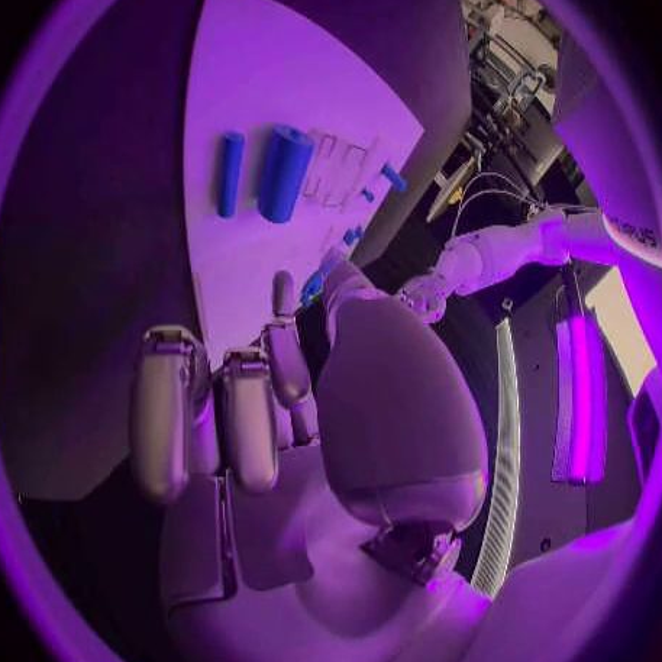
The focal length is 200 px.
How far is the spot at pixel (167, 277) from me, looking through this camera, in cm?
~13.0 cm
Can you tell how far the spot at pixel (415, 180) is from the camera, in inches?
~17.9 in
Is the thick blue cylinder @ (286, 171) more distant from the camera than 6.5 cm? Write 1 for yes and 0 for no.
1
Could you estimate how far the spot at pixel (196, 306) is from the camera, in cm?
~18.1 cm
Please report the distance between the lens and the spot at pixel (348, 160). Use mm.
~178 mm
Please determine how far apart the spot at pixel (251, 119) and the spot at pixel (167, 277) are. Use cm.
~12.3 cm
